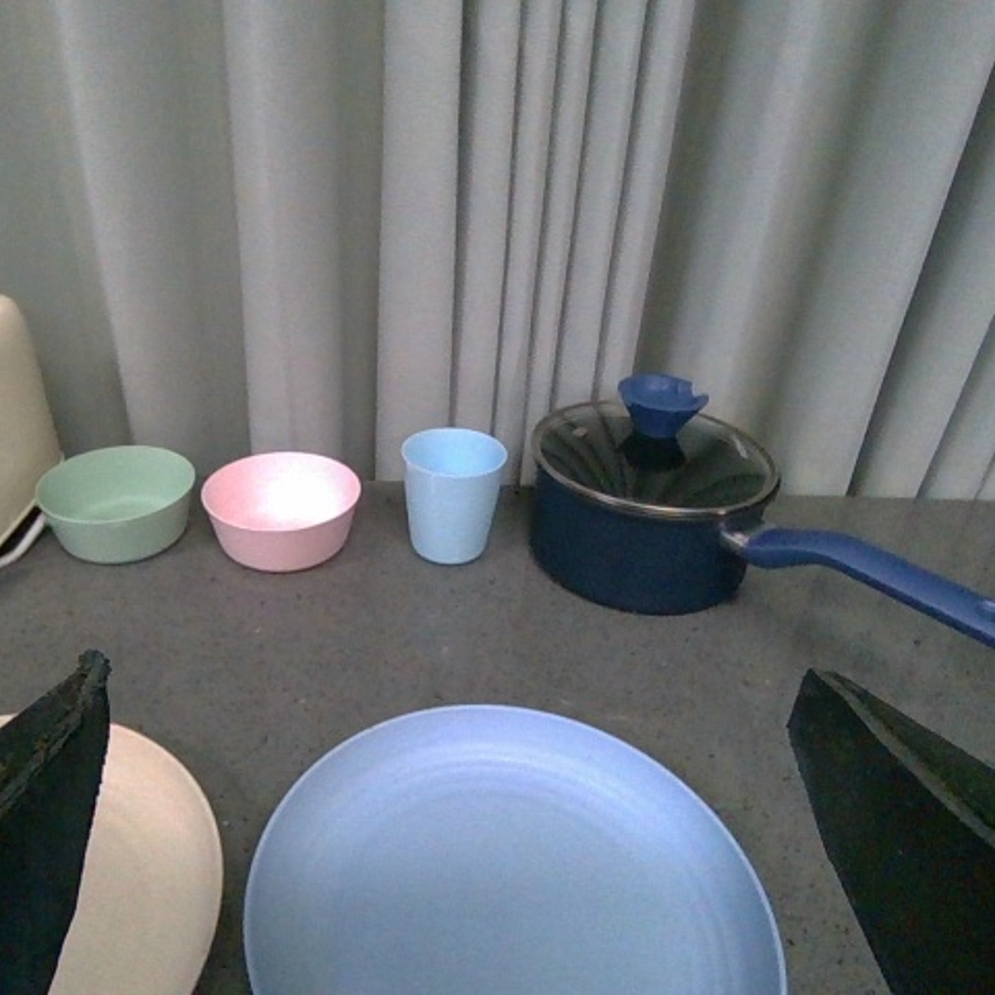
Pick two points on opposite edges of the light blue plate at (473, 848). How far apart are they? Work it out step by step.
Physical size ≈ 22.0 cm
Opposite edges: (258, 849), (741, 849)
Apparent size = 741 − 258 = 483 px
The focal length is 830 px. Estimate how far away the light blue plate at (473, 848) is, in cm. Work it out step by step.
Depth = focal length × physical size / apparent size = 830 × 22.0 / 483 = 37.8 cm
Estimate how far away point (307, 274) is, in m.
0.633
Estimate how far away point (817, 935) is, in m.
0.366
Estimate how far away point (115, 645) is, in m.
0.537
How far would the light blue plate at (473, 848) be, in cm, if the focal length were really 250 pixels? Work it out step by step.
Depth = focal length × physical size / apparent size = 250 × 22.0 / 483 = 11.4 cm
